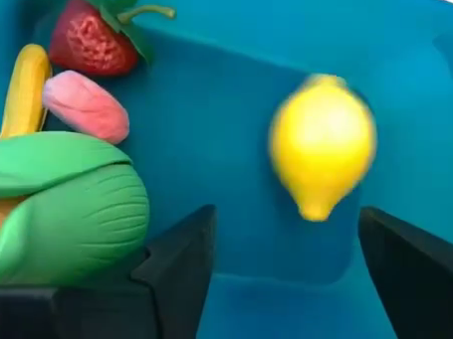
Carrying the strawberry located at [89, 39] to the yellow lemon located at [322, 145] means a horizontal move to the right in the frame.
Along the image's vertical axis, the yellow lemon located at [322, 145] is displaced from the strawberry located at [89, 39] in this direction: down.
